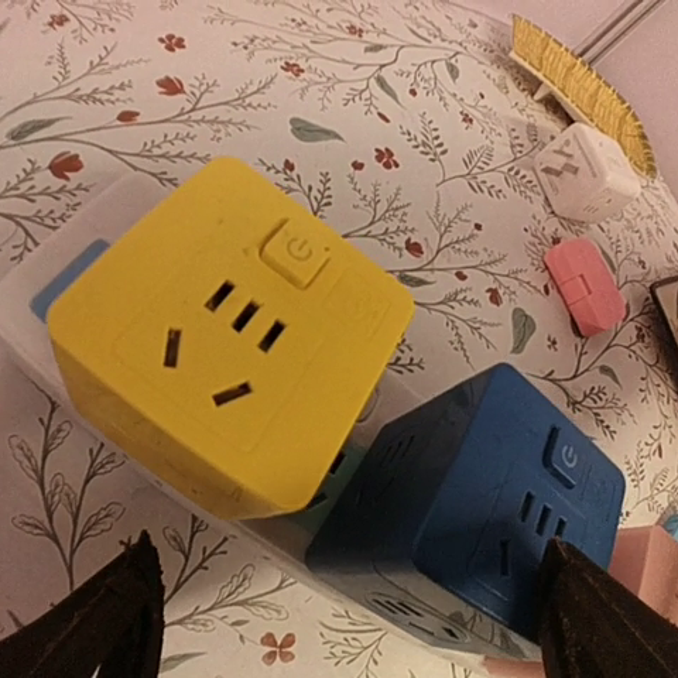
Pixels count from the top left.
(1) Nudging the blue block at (x=445, y=519) so it sits nearer the image's vertical centre line means moving it which way, right or left?
Solution: Left.
(2) Which side edge, left or right, would the blue block at (x=445, y=519) leave the frame through if it took the shortest horizontal path out?
Solution: Right.
(3) Would a right-to-left scan of this photo reach the pink cube at (x=584, y=278) before the yellow cube at (x=226, y=342)?
Solution: Yes.
(4) Would sliding the yellow cube at (x=226, y=342) leftward in the image start closing the horizontal gap to the pink cube at (x=584, y=278)?
Solution: No.
